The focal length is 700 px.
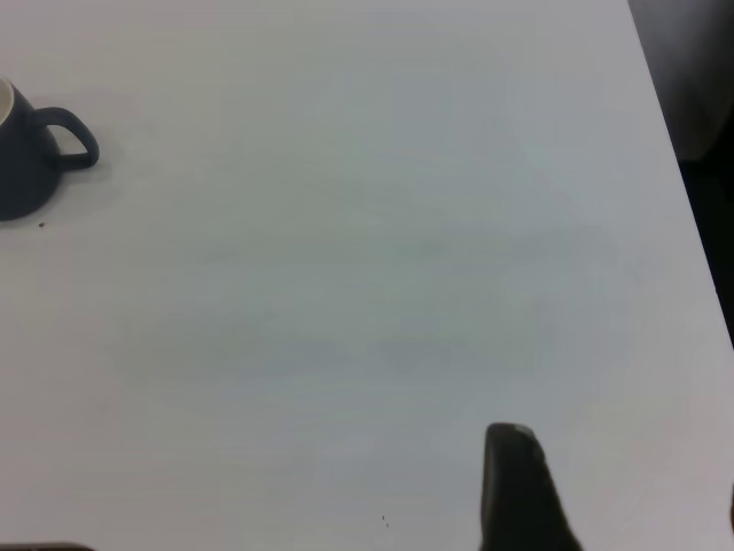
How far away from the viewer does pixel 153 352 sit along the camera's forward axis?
509mm

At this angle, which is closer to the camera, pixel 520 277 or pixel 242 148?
pixel 520 277

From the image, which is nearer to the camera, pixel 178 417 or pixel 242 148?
pixel 178 417

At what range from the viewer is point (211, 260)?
0.55 meters

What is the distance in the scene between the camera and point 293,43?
657 mm

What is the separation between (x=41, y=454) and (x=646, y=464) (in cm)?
40.4

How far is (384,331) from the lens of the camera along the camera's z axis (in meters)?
0.51

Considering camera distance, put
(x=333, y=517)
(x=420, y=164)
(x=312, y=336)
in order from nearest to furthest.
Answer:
(x=333, y=517) < (x=312, y=336) < (x=420, y=164)

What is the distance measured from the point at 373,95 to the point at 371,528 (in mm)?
368

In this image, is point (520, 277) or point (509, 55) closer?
point (520, 277)

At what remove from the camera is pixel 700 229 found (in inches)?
28.90

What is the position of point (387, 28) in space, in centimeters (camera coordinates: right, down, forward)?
(2.5, -24.0, 66.4)

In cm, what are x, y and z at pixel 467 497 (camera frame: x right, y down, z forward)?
(6.9, 14.1, 45.7)

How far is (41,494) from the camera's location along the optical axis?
46.3 centimetres

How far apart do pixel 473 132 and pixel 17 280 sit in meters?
0.39

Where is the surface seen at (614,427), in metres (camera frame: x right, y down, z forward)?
(0.172, 0.099, 0.477)

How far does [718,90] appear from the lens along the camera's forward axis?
1.03 metres

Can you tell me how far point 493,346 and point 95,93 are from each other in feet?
1.36

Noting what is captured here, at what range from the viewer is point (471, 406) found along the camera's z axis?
0.49 metres

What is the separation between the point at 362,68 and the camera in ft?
2.10

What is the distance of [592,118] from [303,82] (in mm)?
256

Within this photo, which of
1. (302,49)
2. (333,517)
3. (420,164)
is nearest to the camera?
(333,517)

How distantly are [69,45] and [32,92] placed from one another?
0.204 feet
